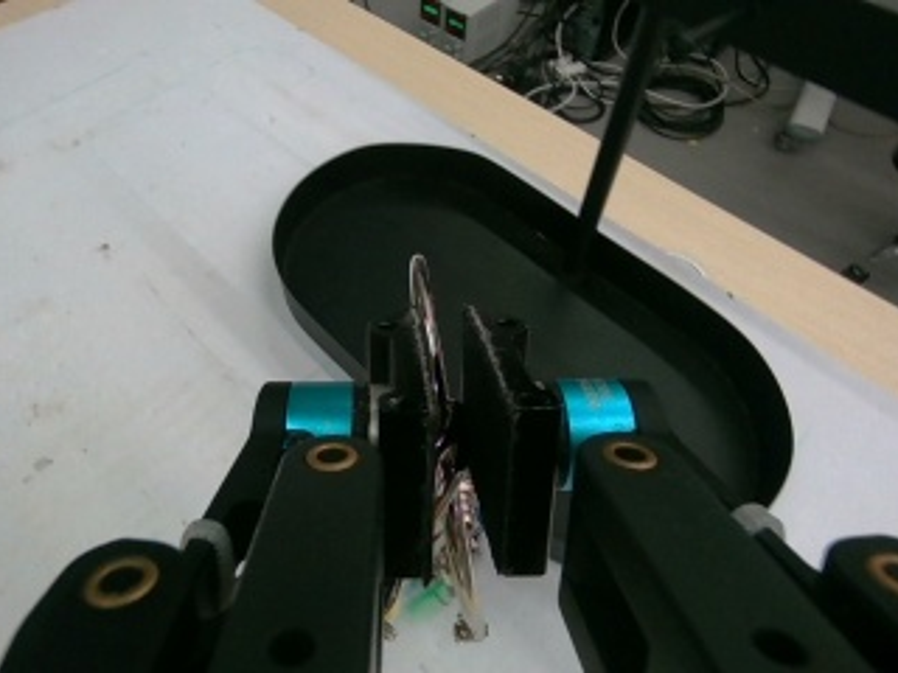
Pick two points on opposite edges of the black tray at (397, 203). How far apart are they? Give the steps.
True span ≈ 27.6 cm
Edge pixels: (279, 224), (772, 377)
Span in the image = sqrt((772 - 279)^2 + (377 - 224)^2) = 516 px
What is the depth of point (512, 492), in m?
0.080
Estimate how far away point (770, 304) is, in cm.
37.0
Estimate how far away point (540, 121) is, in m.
0.470
